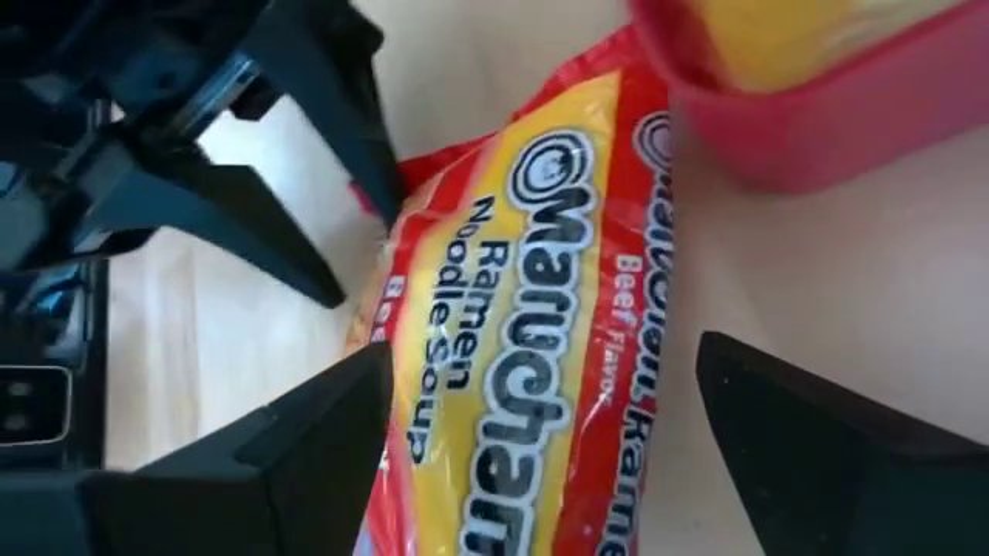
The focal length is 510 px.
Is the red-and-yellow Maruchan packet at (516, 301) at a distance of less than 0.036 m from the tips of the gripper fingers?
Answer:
Yes
